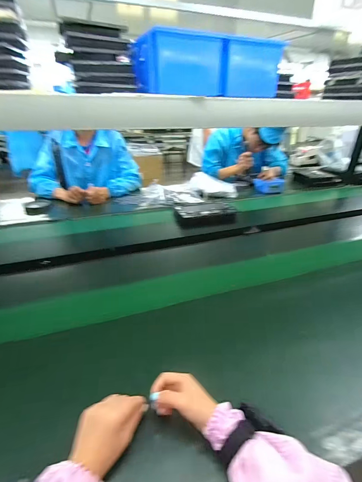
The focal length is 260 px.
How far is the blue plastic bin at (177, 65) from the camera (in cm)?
73.9
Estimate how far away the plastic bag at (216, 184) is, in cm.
143.2
